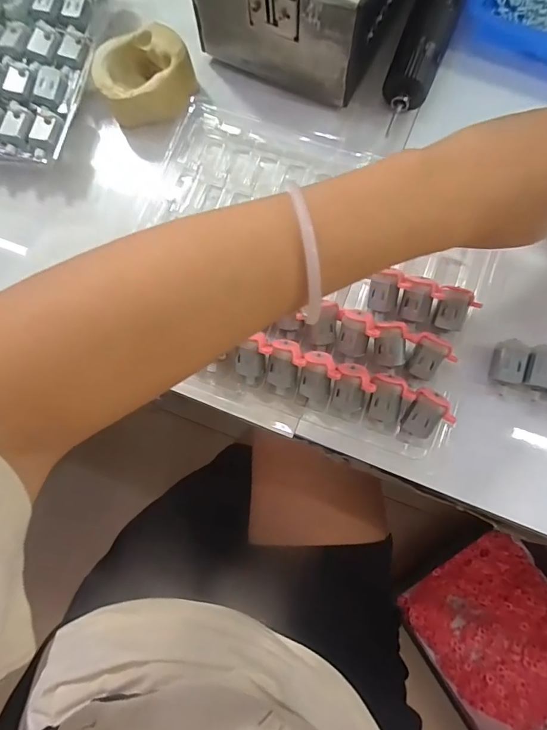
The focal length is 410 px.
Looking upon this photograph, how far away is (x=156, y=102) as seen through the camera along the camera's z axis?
0.305 meters

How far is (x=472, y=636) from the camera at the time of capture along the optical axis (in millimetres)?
939

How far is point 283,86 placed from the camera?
12.95 inches

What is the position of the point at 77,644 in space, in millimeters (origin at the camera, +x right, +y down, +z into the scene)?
(-177, 252, 370)

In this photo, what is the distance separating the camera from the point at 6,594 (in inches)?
5.43

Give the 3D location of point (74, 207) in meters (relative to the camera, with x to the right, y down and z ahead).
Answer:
(-0.154, -0.122, 0.318)

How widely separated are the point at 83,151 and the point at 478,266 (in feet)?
1.012

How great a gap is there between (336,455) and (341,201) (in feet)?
0.533

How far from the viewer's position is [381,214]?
17.7 cm

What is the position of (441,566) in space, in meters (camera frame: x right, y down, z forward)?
(0.379, 0.455, 0.929)

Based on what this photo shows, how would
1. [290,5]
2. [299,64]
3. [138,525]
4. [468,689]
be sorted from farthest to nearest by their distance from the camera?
[468,689] > [138,525] > [299,64] > [290,5]

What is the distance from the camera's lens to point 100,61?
30.0 cm

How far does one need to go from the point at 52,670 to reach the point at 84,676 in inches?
1.88

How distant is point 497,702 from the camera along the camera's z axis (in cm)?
91.3

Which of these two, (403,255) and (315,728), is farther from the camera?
(315,728)

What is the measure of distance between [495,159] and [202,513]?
49.3cm

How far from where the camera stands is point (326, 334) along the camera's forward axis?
267mm

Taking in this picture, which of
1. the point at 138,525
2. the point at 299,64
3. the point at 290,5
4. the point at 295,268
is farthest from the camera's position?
the point at 138,525

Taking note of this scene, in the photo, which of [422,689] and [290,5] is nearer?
[290,5]

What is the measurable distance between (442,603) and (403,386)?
0.927m

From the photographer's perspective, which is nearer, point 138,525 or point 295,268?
point 295,268

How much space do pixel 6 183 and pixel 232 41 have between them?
207 millimetres

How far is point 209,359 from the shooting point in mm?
179
